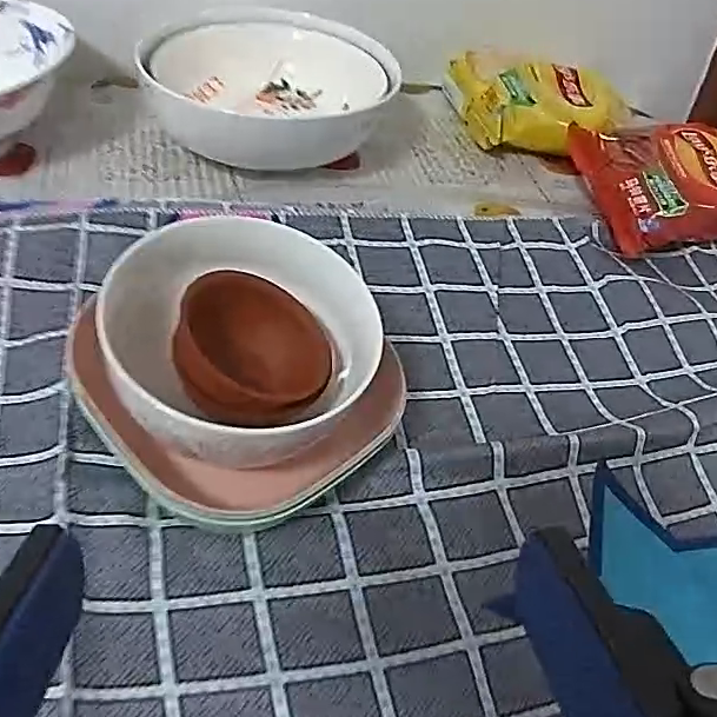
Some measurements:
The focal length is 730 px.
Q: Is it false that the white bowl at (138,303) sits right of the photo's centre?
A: yes
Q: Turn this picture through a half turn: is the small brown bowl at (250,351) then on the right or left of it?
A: right
